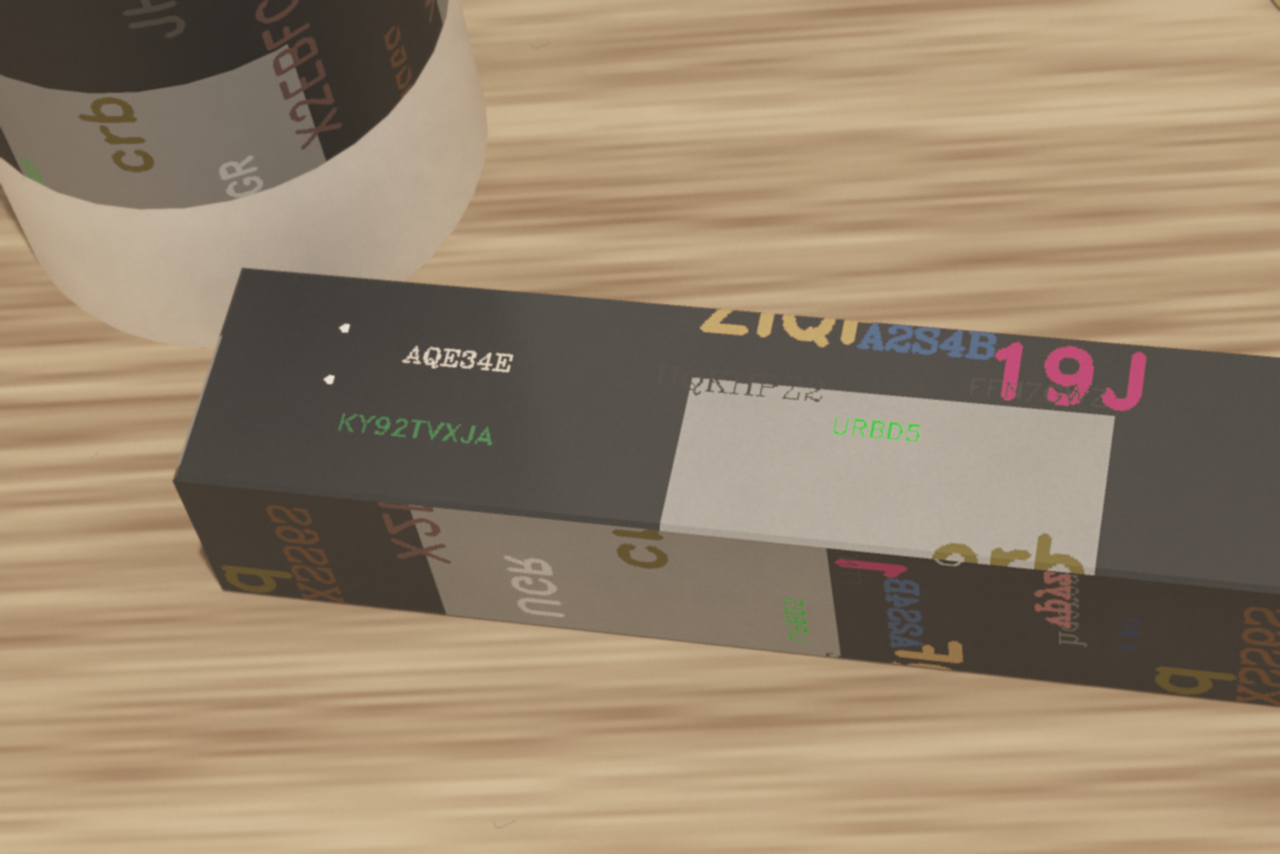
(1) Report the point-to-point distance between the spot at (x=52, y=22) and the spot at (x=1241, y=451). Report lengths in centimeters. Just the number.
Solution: 19.2
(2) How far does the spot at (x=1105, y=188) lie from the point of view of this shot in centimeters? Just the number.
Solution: 52.8
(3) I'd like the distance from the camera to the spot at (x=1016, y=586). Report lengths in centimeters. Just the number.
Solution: 45.2
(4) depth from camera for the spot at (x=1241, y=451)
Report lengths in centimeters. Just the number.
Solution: 45.3
